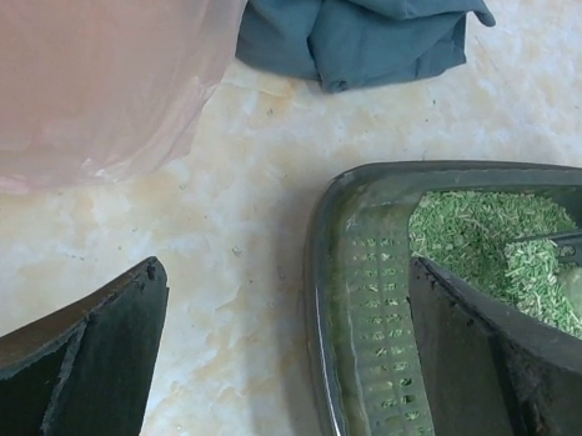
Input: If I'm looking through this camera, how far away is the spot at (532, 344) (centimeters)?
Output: 8.5 cm
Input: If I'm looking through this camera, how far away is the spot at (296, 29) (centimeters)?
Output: 37.2 cm
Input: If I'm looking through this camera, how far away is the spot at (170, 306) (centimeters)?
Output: 33.4 cm
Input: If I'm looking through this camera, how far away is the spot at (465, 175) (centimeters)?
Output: 35.2 cm
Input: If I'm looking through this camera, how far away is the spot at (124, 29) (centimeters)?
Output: 18.8 cm
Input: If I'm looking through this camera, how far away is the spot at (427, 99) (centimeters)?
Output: 47.8 cm
